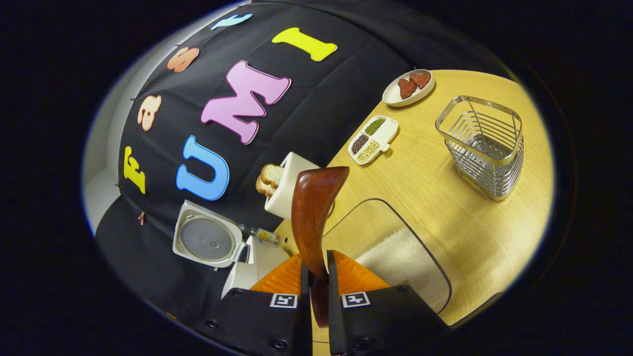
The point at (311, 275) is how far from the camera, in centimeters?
9.8 centimeters.
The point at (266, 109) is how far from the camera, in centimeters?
55.6 centimeters.
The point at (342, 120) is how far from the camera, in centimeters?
61.2 centimeters.
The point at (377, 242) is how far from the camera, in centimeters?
23.8 centimeters.
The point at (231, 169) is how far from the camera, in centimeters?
64.9 centimeters.
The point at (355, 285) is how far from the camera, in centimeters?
7.7 centimeters.
